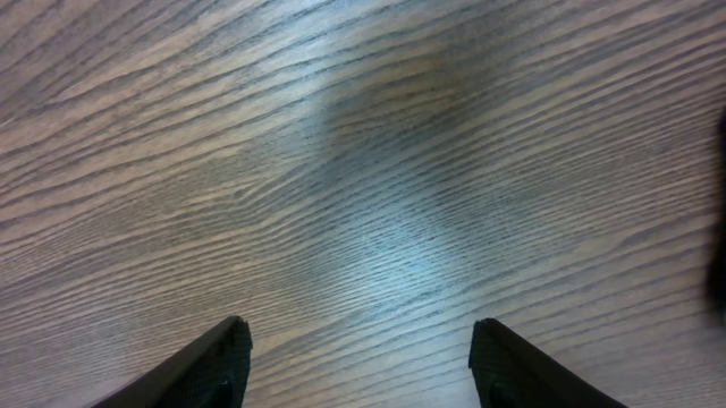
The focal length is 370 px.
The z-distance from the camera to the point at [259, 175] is 17.8cm.
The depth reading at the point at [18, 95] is 16.9cm.
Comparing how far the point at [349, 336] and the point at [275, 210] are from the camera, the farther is the point at [349, 336].
